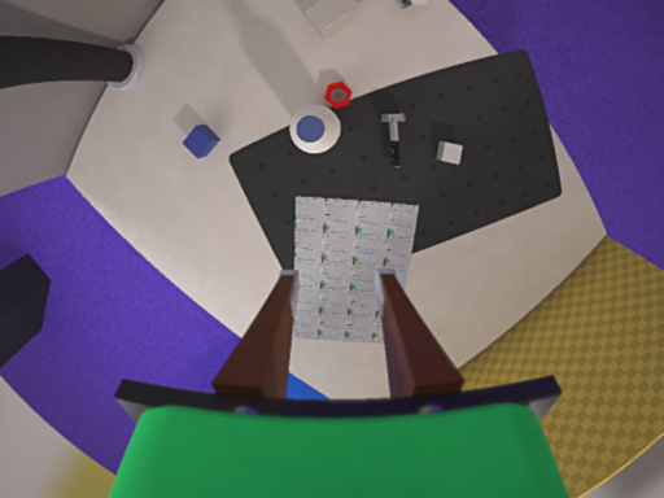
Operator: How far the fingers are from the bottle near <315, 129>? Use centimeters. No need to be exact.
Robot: 25 cm, roughly.
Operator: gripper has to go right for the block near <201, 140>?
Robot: no
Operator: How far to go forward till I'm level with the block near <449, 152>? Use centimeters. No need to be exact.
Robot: 38 cm from the fingertips.
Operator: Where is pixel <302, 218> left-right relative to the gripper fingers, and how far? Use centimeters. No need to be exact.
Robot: 6 cm to the left, more or less.
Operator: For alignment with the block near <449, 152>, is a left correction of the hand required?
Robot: no
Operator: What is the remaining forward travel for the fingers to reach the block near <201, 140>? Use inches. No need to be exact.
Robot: About 15 in, forward only.
